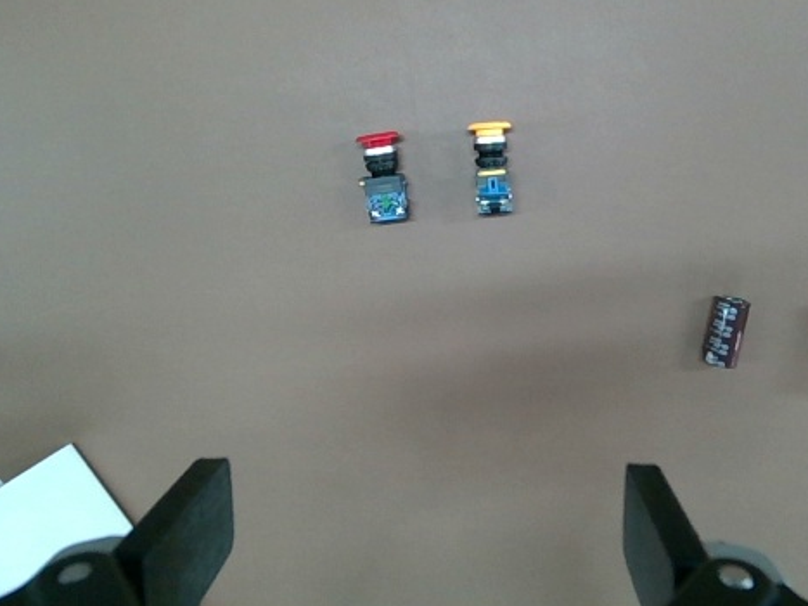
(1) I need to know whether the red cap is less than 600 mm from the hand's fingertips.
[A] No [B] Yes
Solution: [B] Yes
